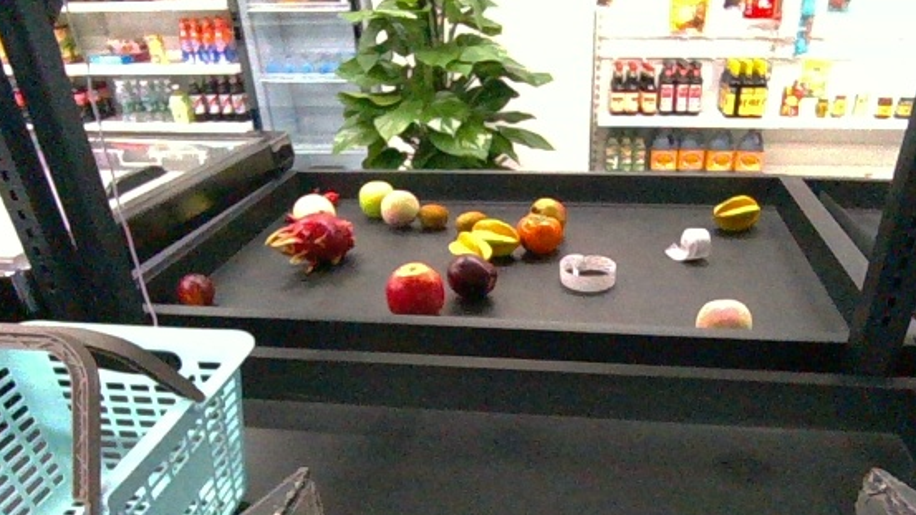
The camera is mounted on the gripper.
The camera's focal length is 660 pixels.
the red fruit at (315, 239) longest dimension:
12.8 cm
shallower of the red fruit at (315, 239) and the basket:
the basket
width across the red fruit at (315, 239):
9.0 cm
